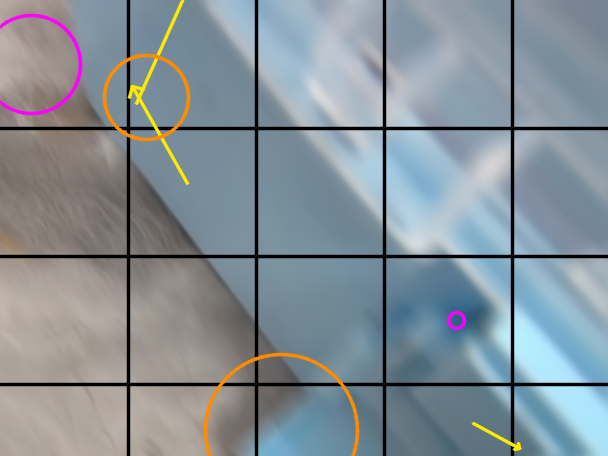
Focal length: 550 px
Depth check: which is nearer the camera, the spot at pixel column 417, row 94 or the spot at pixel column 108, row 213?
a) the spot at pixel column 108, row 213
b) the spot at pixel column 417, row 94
b
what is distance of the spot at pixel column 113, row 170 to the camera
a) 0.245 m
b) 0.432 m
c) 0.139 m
c
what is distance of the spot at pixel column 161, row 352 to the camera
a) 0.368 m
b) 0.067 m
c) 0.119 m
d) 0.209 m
c
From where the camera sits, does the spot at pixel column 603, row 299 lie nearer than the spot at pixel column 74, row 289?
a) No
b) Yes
b
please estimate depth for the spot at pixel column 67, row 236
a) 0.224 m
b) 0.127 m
b
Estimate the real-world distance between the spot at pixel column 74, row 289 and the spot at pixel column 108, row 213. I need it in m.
0.021 m
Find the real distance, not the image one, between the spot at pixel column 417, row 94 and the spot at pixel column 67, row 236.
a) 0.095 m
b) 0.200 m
a
